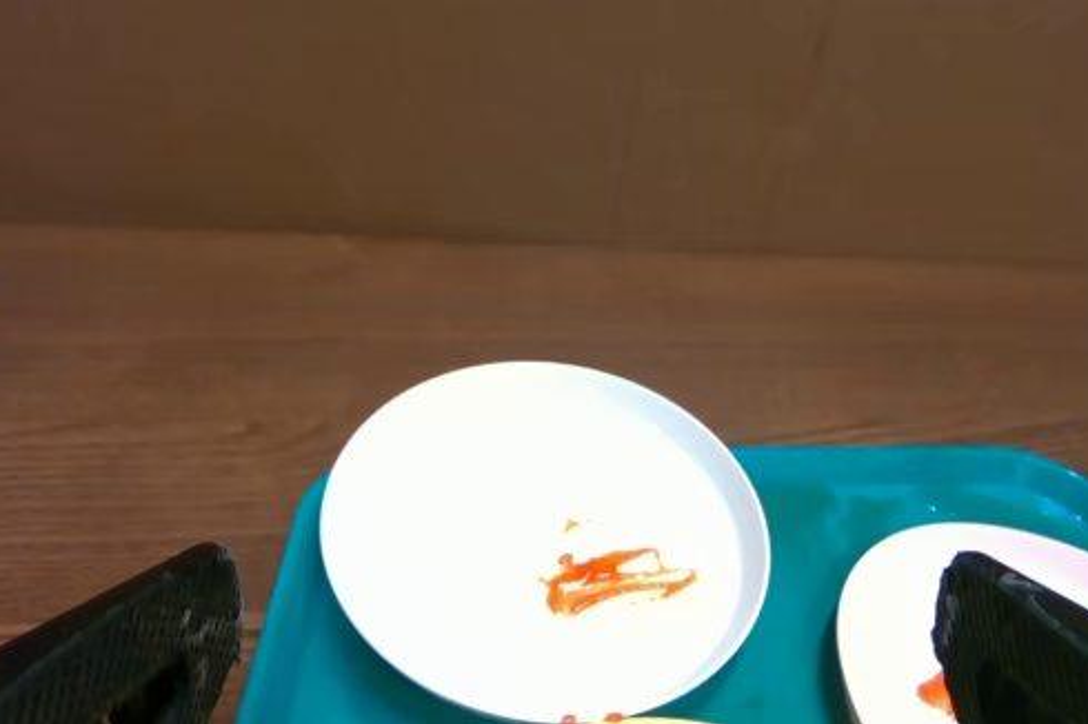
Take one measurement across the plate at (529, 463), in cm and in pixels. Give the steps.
Physical size: about 18.0 cm
Edges: (323, 543), (767, 543)
Size in pixels = 767 - 323 = 444 px
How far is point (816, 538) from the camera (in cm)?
34.7
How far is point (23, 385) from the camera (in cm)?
37.8
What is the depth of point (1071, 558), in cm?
33.9
